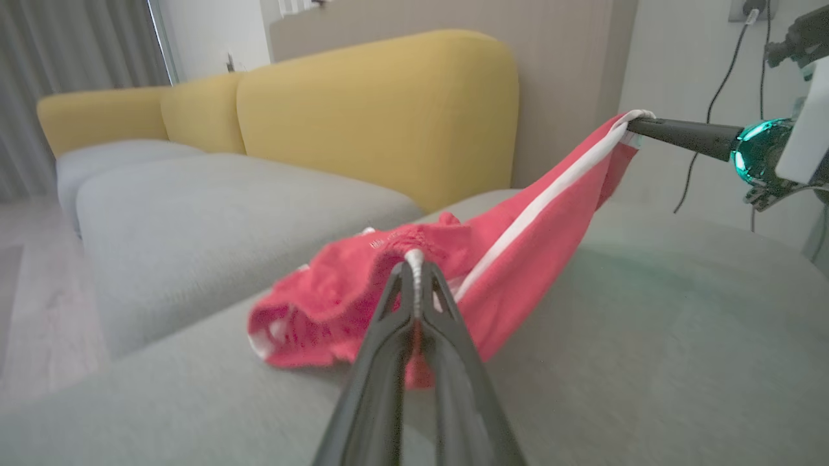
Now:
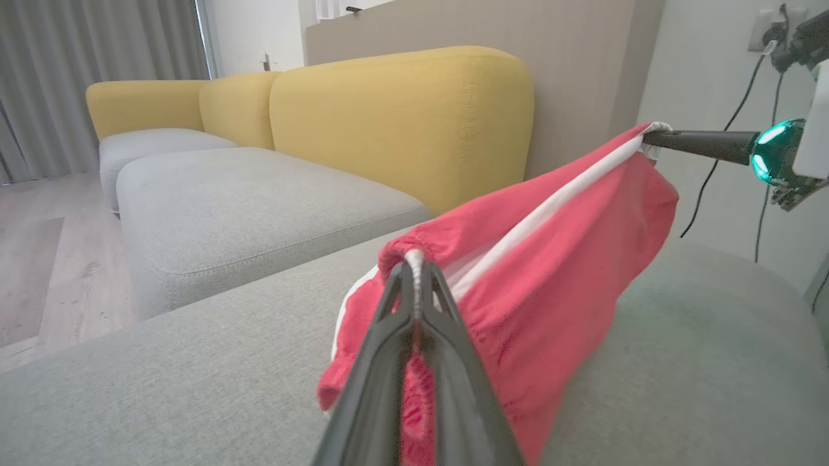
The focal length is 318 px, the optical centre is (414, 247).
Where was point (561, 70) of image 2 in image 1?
[543, 52]
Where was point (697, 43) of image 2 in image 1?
[676, 16]
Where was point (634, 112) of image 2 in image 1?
[617, 93]
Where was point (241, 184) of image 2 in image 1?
[213, 194]
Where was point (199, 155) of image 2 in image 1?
[165, 166]
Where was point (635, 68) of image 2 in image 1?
[616, 46]
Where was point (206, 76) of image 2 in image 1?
[166, 81]
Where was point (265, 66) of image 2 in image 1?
[229, 67]
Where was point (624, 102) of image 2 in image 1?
[608, 81]
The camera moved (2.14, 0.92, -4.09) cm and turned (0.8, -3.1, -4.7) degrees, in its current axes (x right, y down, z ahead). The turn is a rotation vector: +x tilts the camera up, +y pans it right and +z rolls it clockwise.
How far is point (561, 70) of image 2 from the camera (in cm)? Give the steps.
Match in image 1: (543, 52)
Lens distortion: small
Without the rotation = (543, 52) rotated by (-0.8, 3.1, 4.7) degrees = (578, 65)
Disparity in x = 578 - 561 = 17 px
Pixels from centre = 578 - 414 = 164 px
Depth = (focal length × move right - pixels from centre × move ahead) / disparity = (318 × 2.14 - 164 × (-4.09)) / 17 = (680.52 - (-670.76)) / 17 = 1351.28 / 17 = 79.5 cm
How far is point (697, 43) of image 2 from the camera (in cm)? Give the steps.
Match in image 1: (676, 16)
Lens distortion: too large to triangulate
Estimated depth ≈ 77.4 cm
